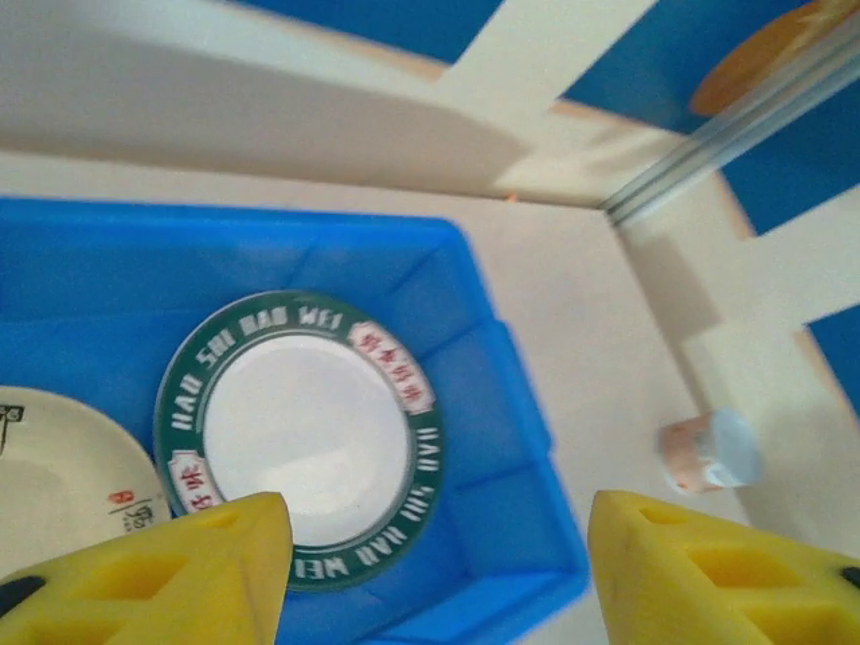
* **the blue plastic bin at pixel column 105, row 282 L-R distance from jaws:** Left: 169 mm
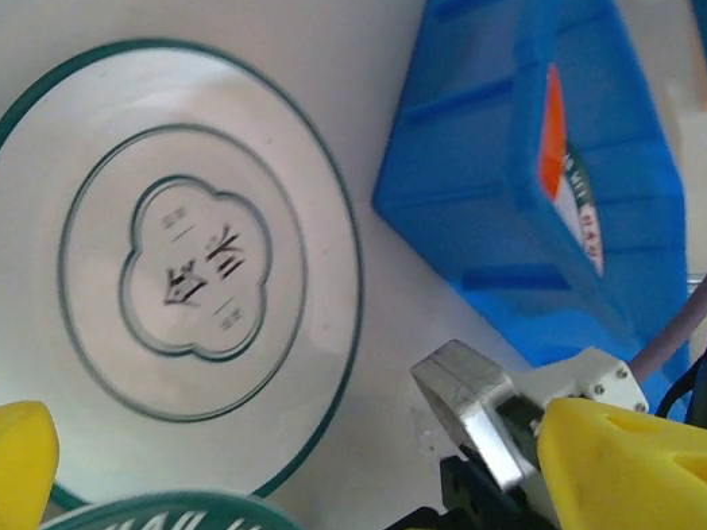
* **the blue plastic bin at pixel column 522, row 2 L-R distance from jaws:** Right: 123 mm
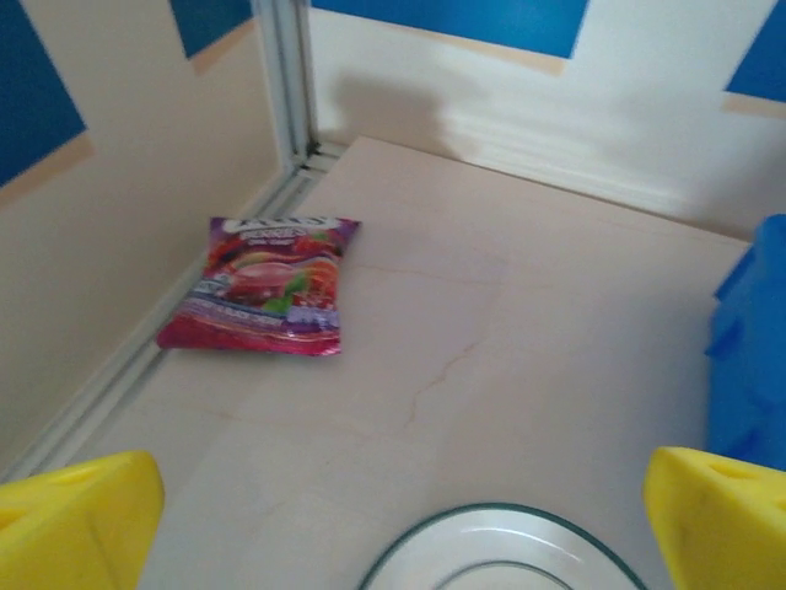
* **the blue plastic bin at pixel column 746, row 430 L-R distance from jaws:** Right: 192 mm
